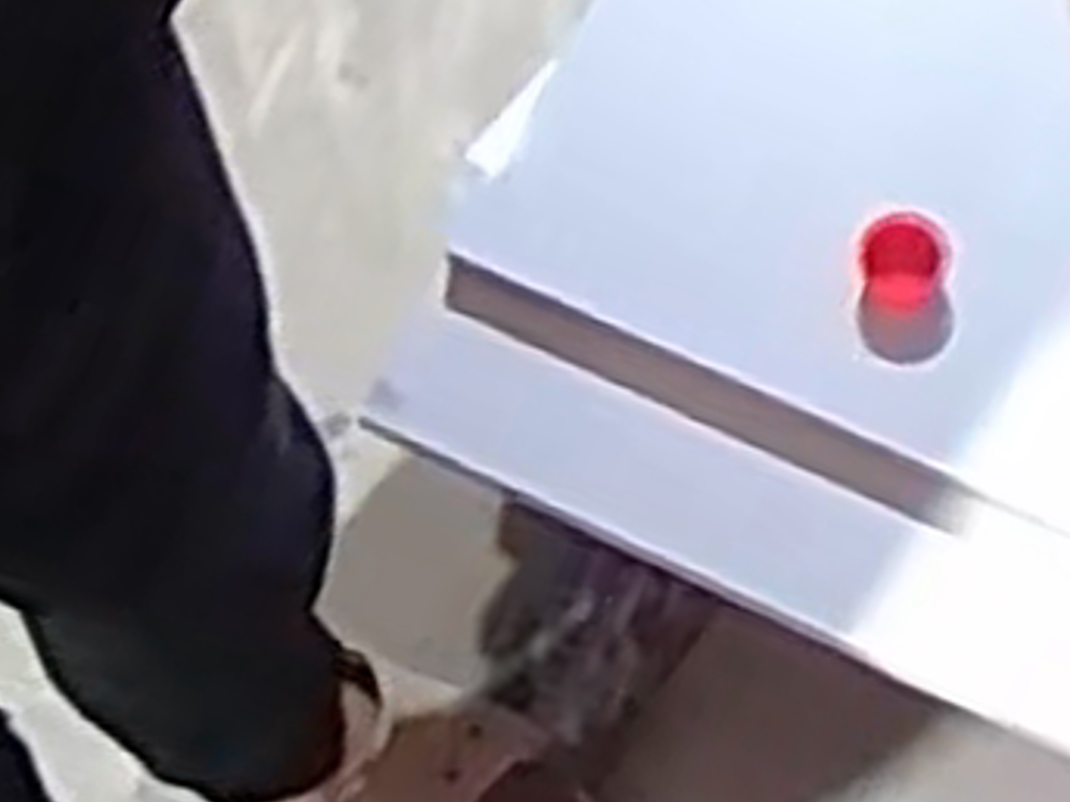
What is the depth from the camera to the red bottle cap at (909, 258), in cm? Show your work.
Opposite edges: (901, 209), (901, 319)
Real size across the view ≈ 5.4 cm
Size in the image = 319 − 209 = 110 px
Focal length ≈ 2440 px
Depth = focal length × real size ÷ size in the image = 2440 × 5.4 ÷ 110 = 119.8 cm
